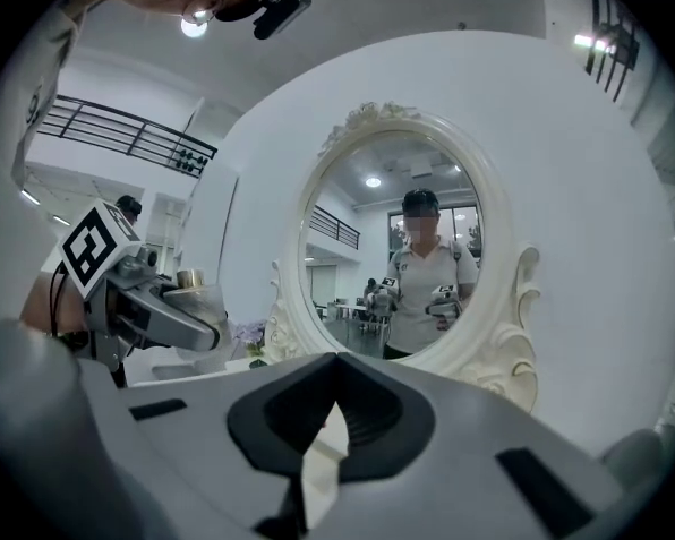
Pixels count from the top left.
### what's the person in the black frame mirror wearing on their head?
the mirror's frame is actually white or cream, and the person in it is wearing a dark cap.

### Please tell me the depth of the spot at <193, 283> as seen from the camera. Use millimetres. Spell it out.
one hundred forty-four millimetres

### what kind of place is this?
it's a bright indoor space with white walls and an upper level with black railings.

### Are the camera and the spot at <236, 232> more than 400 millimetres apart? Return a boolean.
true

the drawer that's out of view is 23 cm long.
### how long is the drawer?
23 cm

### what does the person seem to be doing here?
they seem to be using a pair of hand-held grippers to handle small items in front of a mirror.

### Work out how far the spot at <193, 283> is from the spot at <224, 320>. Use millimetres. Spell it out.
fifty-one millimetres

